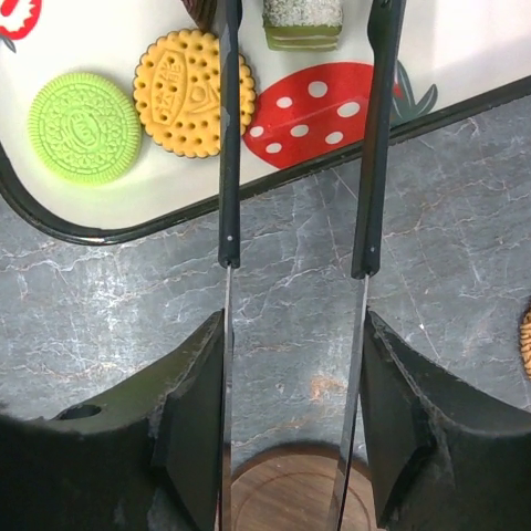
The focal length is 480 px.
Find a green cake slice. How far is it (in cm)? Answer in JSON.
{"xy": [291, 33], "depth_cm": 17.1}
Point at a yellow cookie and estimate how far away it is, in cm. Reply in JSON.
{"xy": [177, 82], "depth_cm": 19.0}
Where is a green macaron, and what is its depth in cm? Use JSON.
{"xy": [86, 133], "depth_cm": 19.2}
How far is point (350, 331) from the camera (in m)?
0.22
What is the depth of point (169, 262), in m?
0.22
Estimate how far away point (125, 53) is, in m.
0.19
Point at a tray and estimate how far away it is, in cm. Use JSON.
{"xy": [487, 49], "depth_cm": 19.5}
